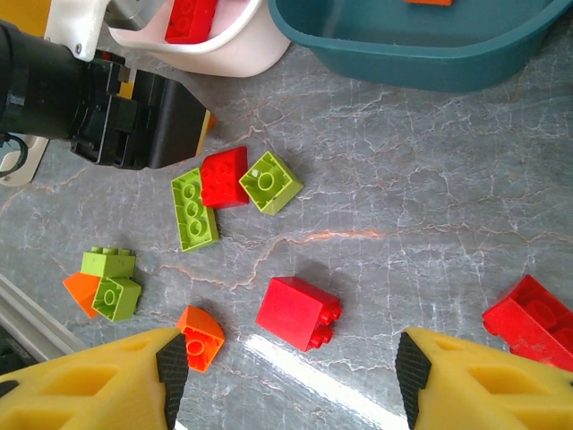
Question: As the wrist camera sees it, which direction, right or left, brings the gripper toward contact with the orange sloped lego at (200, 327)?
Answer: left

Question: Stitching this image onto the right end of a panorama, would the orange sloped lego at (200, 327) sit nearer the stitch line than the far edge?
Answer: yes

